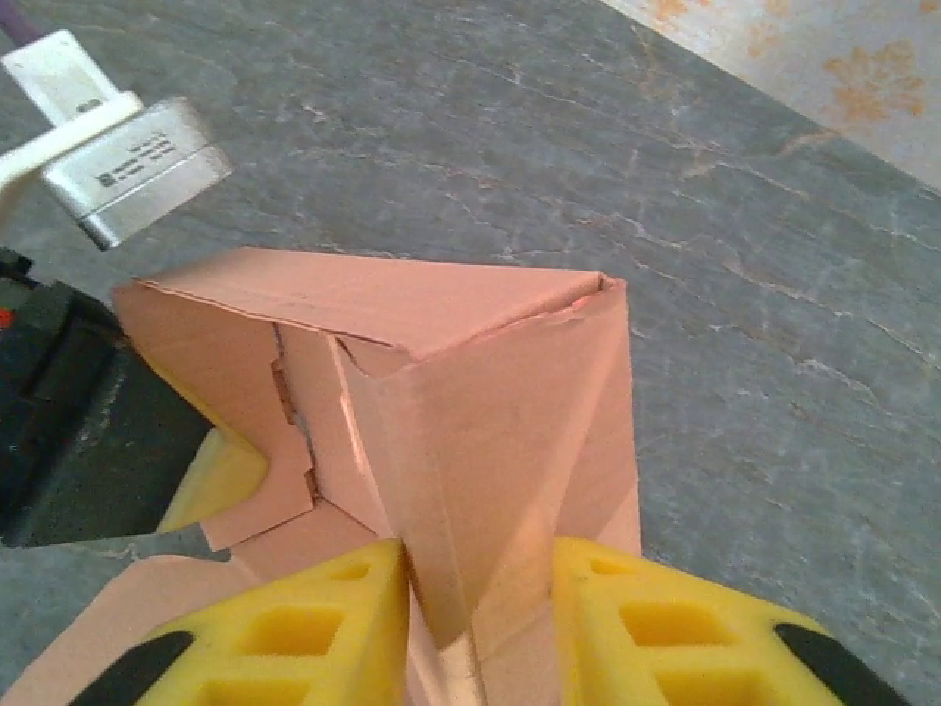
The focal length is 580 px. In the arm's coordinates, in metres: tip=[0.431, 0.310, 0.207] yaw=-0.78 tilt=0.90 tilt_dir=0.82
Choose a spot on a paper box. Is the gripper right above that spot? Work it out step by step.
Paper box: at (438, 403)
Where the gripper would land: (478, 564)
Gap right in the picture: about -0.004 m
Gap up in the picture: about 0.017 m
Picture right, in the arm's axes = (cos(yaw), sin(yaw)) = (cos(-0.78), sin(-0.78)) = (0.711, -0.703)
Picture up, in the arm's axes = (-sin(yaw), cos(yaw)) = (0.703, 0.711)
Move = gap right * picture right + gap up * picture up = -0.004 * (0.711, -0.703) + 0.017 * (0.703, 0.711) = (0.009, 0.015) m
New position = tip + move = (0.431, 0.310) + (0.009, 0.015) = (0.440, 0.325) m
Distance to move = sqrt(0.009^2 + 0.015^2) = 0.017 m
Lined up (within 0.02 m)? 0.017 < 0.02, so yes
